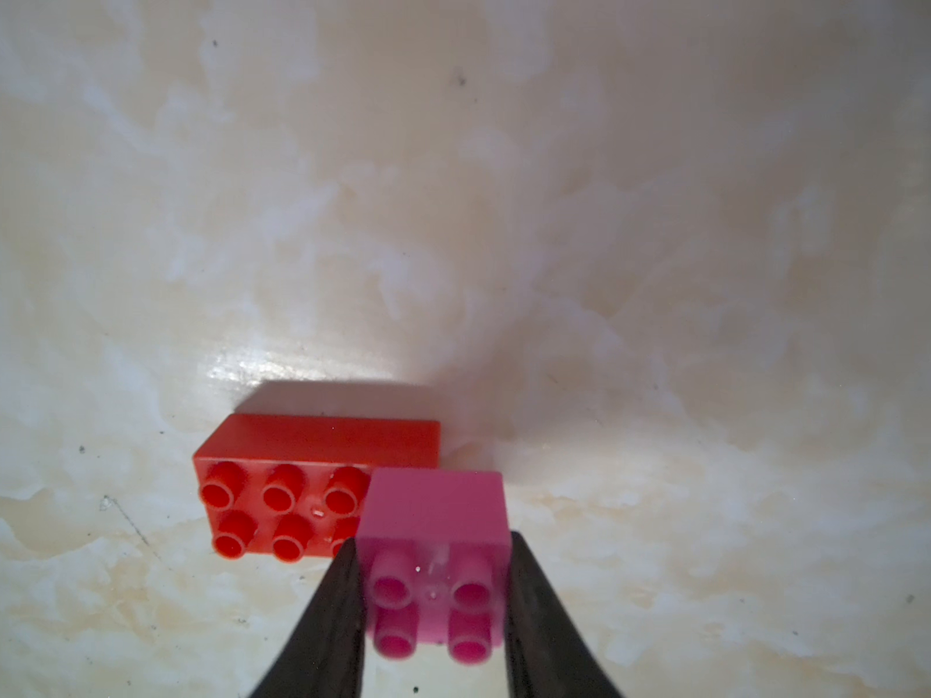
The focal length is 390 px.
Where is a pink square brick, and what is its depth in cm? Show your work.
Pixel: (434, 531)
Edge pixels: (359, 562), (506, 569)
Apparent size = √((506 − 359)² + (569 − 562)²) = 147 px
Real size ≈ 3.0 cm
Distance = focal length × real size ÷ apparent size = 390 × 3.0 ÷ 147 = 8.0 cm
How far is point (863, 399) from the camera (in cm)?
10.5
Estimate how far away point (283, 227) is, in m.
0.099
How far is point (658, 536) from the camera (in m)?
0.126
